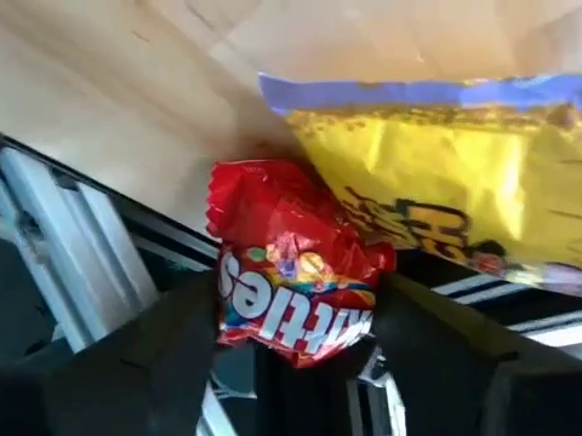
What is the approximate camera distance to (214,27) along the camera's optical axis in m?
0.069

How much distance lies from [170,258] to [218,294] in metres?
0.037

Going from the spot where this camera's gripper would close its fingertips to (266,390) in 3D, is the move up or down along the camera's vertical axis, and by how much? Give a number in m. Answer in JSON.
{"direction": "down", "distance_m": 0.038}

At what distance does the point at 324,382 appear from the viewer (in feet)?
0.424

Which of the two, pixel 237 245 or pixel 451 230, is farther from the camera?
pixel 237 245

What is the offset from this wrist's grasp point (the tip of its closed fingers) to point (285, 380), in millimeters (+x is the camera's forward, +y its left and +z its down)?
(20, 5, 35)

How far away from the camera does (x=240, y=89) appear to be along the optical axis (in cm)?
8.0

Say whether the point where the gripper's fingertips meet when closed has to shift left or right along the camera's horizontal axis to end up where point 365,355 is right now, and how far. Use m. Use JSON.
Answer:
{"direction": "right", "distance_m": 0.021}

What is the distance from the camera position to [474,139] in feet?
0.214

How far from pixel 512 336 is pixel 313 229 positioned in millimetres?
43

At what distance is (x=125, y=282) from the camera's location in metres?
0.103

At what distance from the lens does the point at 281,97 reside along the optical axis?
75 millimetres

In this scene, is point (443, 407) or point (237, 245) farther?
point (237, 245)

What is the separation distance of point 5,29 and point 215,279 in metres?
0.067

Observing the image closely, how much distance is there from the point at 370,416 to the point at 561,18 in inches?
4.64

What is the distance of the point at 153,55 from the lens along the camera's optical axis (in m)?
0.073

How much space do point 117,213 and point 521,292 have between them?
13.6cm

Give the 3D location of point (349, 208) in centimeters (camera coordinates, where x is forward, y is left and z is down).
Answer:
(9.2, -1.3, -0.2)

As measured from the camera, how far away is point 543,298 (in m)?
0.146

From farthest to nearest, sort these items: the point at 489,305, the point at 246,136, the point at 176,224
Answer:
the point at 489,305 → the point at 176,224 → the point at 246,136

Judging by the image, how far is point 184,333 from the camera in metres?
0.072

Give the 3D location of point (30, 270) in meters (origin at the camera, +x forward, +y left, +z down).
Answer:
(0.099, 0.069, 0.014)

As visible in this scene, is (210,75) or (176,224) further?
(176,224)

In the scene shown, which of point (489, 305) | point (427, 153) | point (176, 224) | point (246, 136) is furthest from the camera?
point (489, 305)

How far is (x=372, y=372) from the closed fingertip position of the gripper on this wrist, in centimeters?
4.4

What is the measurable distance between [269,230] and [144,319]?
3.3 cm

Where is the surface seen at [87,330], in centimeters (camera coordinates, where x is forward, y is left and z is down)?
(9.7, 5.2, 2.9)
